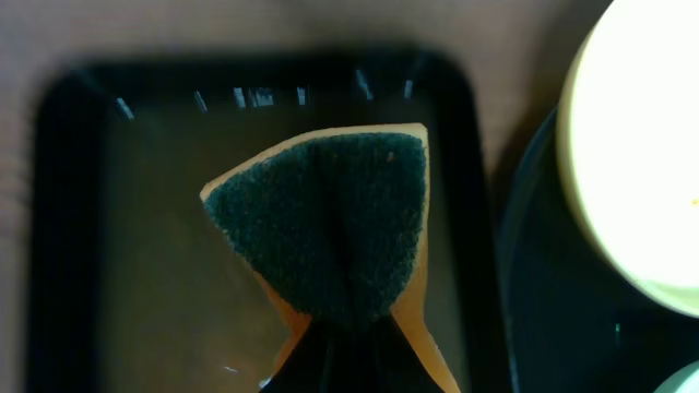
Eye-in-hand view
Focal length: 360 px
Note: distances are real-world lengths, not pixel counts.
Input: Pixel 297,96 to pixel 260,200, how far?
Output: Approximately 124 mm
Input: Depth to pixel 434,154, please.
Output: Approximately 189 mm
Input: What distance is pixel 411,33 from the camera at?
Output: Approximately 206 mm
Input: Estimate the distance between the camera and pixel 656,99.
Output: Approximately 202 mm
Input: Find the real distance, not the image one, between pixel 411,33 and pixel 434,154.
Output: Approximately 76 mm
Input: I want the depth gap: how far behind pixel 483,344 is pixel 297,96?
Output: Approximately 27 mm
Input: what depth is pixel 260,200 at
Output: Approximately 77 mm
